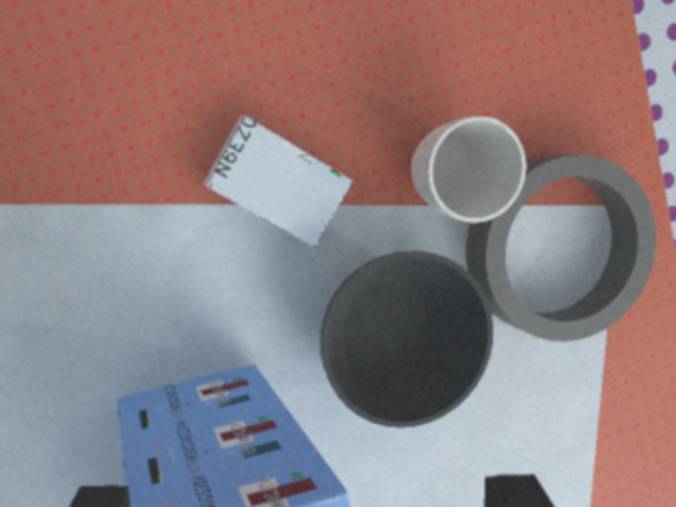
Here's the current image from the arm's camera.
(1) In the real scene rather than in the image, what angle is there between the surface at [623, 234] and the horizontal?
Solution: 90 deg
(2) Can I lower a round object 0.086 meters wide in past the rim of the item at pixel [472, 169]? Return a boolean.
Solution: False
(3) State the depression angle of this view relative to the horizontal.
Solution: 72 deg
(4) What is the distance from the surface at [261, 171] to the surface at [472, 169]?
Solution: 0.113 meters
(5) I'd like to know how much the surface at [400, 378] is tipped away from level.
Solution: 45 deg
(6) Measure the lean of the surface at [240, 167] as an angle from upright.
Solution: 90 deg
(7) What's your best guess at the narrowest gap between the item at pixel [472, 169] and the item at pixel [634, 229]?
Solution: 0.007 meters
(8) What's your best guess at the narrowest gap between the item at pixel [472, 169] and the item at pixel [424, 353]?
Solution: 0.019 meters
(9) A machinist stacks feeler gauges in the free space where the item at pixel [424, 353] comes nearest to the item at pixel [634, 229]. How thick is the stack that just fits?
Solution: 0.011 meters
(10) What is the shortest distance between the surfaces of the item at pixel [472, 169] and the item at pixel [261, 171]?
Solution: 0.030 meters
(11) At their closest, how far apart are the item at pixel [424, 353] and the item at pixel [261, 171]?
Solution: 0.022 meters
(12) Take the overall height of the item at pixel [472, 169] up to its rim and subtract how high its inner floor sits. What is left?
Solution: 0.042 meters
